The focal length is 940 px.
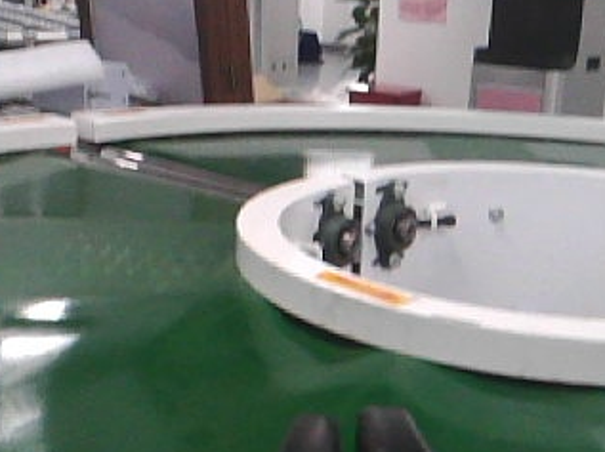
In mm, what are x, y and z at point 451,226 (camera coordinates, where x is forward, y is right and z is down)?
(1157, 184, 0)

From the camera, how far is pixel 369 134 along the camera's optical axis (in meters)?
1.70

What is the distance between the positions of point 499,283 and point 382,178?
0.21 metres

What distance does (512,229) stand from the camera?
3.866 feet

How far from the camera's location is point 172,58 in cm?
212.3

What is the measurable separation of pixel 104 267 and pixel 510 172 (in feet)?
1.85

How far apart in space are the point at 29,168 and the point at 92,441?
0.77 meters

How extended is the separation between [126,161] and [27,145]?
14.0 centimetres

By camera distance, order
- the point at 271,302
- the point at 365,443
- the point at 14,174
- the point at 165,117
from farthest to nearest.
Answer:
the point at 165,117 > the point at 14,174 > the point at 271,302 > the point at 365,443

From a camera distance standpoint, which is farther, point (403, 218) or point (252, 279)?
point (403, 218)

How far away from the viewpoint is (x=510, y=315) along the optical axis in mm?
640

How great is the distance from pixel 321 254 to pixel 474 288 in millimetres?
272

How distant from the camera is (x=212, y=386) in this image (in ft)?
2.00

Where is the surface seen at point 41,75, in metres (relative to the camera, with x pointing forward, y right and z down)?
(1.814, -0.493, -0.285)

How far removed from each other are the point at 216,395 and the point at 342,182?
0.49 m

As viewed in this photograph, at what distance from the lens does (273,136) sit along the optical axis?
1.60 meters

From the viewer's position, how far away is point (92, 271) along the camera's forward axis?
82.4 centimetres

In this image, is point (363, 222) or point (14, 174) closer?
point (363, 222)

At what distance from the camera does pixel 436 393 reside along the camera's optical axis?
0.60 metres

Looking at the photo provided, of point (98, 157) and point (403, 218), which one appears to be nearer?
point (403, 218)

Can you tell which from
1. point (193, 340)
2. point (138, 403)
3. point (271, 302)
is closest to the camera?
point (138, 403)

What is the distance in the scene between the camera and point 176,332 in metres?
0.69

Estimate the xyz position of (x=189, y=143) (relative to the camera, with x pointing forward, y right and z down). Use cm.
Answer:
(148.1, -17.6, -12.8)
